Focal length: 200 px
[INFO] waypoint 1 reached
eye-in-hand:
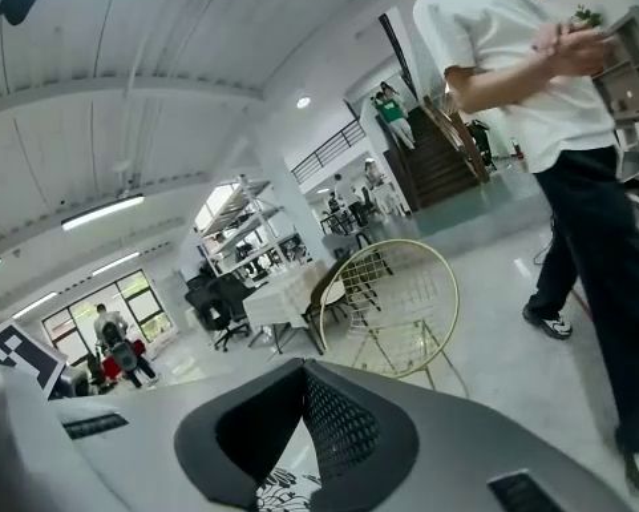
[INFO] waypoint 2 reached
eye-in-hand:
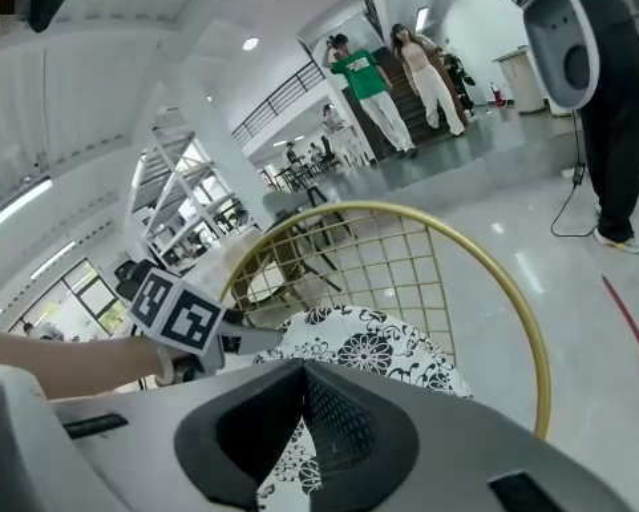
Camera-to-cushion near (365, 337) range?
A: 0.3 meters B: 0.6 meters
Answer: A
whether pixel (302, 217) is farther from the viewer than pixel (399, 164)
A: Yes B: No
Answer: B
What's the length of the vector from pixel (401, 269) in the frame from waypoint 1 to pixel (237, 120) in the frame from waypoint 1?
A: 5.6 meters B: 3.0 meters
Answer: B
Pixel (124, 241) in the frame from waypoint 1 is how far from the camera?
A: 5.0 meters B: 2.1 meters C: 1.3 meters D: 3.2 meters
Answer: D
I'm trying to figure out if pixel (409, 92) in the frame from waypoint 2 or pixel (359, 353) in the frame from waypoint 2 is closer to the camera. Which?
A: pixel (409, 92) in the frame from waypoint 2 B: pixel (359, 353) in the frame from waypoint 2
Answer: B
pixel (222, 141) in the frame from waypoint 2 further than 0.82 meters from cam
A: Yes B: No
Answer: A
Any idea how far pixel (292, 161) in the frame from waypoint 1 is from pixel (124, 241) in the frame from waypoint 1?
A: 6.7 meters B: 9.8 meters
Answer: A
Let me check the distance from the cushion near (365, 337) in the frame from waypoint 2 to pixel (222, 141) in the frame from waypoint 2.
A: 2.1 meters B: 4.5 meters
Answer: A
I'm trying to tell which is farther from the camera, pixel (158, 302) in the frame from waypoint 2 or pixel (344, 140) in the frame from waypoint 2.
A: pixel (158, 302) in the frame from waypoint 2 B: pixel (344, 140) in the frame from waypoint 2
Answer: B
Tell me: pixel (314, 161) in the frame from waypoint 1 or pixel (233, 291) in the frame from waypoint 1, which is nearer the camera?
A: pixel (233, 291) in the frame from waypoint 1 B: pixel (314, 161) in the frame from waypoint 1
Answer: A
